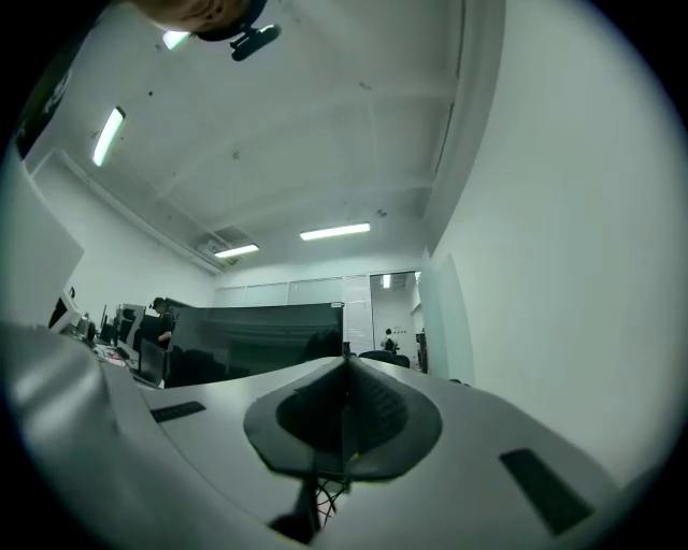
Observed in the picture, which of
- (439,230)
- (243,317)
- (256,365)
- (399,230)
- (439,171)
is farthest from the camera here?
(399,230)

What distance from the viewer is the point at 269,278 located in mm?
3658

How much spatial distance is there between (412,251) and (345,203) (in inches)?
68.09

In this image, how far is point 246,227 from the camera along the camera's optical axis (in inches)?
141.57

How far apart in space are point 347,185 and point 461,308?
2.761 meters

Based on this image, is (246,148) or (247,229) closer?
(246,148)

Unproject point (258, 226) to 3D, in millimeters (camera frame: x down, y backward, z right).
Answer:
(-1238, -3640, -2183)

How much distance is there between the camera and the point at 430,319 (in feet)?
8.468

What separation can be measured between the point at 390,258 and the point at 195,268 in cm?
501.9

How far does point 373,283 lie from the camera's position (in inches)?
138.87

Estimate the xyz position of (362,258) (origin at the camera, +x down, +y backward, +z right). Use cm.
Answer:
(-38.0, -343.5, 33.5)

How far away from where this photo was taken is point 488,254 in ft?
4.269

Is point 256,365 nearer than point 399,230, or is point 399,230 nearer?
point 256,365

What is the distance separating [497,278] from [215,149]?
13.607 ft

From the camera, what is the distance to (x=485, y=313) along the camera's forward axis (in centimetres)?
137.7

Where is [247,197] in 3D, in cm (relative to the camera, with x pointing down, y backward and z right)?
(-162.7, -285.2, -203.8)

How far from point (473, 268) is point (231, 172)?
13.141 feet

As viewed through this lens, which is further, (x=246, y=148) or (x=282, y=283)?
(x=282, y=283)

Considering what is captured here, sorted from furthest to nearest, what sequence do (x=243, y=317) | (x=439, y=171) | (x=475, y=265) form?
(x=439, y=171), (x=475, y=265), (x=243, y=317)

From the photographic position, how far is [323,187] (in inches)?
113.20

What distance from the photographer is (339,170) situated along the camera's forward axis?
2.600m

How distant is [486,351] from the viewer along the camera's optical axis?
1.297 m

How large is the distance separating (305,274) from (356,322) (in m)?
1.512
